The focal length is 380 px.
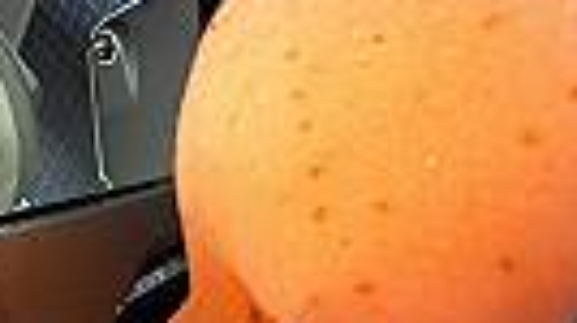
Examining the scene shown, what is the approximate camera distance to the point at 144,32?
552mm

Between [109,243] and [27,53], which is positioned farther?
[27,53]

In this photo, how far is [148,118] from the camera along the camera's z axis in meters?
0.548

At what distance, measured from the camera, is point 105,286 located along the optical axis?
147 millimetres

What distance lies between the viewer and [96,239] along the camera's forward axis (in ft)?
0.493

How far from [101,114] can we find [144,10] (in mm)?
179

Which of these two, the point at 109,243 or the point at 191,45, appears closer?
the point at 109,243

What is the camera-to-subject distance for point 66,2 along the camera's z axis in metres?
0.956

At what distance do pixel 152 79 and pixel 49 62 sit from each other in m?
0.675

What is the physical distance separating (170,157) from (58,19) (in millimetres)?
739

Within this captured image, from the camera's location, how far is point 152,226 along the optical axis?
17.7 centimetres

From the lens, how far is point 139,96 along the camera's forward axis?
1.824 feet

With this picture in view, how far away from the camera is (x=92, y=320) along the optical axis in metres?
0.139

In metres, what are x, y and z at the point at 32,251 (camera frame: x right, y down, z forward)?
(-0.092, 0.033, 0.127)

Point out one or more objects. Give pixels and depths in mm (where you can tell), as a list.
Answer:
- sponge (402, 161)
- blue small-tiled floor (66, 32): 968 mm

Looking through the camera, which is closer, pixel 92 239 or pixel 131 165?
pixel 92 239

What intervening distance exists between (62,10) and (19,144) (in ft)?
1.945

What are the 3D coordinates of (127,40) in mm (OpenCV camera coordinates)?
(-248, -185, 563)
